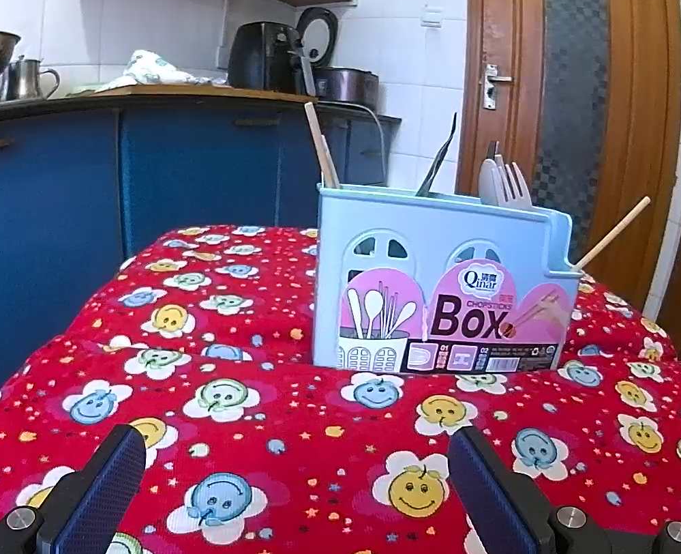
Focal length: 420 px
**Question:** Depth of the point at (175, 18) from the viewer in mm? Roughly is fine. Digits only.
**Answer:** 1151

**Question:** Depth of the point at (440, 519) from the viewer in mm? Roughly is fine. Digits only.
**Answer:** 153

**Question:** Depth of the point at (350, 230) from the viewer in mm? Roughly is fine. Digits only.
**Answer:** 242

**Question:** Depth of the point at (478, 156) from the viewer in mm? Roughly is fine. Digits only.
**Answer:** 1515

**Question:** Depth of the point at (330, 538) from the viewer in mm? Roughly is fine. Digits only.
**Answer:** 142

